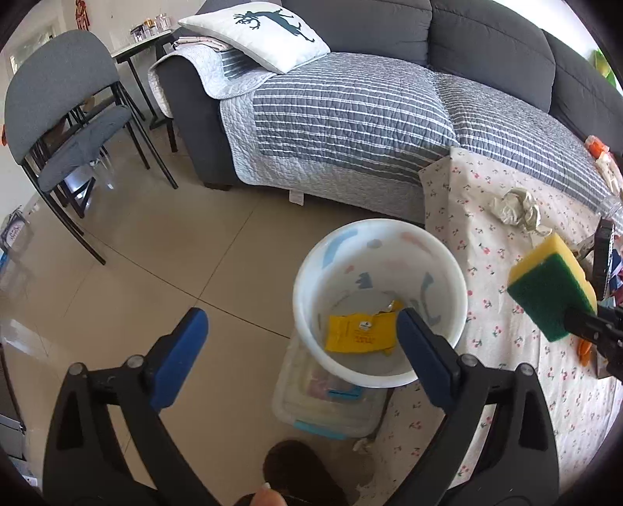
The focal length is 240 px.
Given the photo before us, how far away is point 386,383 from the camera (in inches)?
7.09

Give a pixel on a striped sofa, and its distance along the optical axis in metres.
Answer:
[351,105], 0.414 metres

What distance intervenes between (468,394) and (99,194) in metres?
1.622

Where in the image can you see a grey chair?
[66,129]

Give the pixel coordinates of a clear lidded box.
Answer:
[331, 401]

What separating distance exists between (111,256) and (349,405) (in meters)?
0.933

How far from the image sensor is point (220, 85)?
503 millimetres

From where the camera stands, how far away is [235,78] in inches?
20.44

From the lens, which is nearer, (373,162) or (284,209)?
(373,162)

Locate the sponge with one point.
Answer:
[551,288]

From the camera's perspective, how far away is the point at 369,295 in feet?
1.332

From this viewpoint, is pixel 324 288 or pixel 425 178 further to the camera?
pixel 425 178

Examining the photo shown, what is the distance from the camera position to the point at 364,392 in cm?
32.7

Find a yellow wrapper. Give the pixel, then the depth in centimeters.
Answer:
(360, 334), 35.3 centimeters

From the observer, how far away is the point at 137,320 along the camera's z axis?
0.560 meters

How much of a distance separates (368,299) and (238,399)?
35.5 centimetres

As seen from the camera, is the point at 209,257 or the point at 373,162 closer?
the point at 373,162

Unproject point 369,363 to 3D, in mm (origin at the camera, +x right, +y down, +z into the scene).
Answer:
(105, 184, 331)

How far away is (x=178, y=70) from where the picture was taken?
0.445 m

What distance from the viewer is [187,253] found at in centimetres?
68.6

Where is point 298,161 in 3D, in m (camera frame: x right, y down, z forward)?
(-0.007, -0.204, 0.562)

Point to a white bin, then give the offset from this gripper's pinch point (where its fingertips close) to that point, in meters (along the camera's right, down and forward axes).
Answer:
(380, 300), offset (0.139, 0.062, 0.270)

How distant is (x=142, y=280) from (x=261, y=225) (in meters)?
0.432
